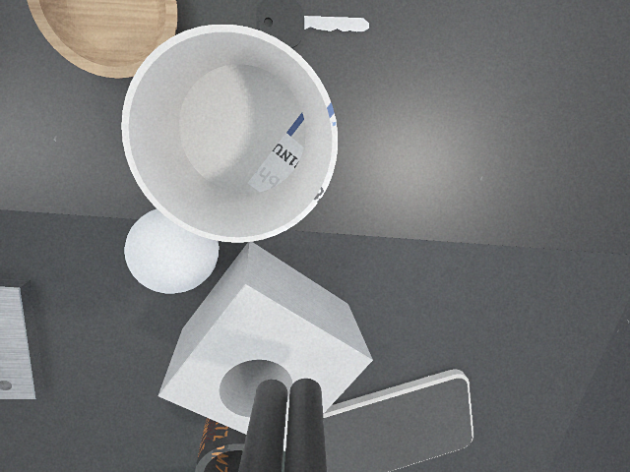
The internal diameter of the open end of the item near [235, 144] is 6.6 centimetres.
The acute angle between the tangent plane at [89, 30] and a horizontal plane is 0°.
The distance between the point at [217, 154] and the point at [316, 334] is 10.2 centimetres.
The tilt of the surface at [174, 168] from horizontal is 88°.
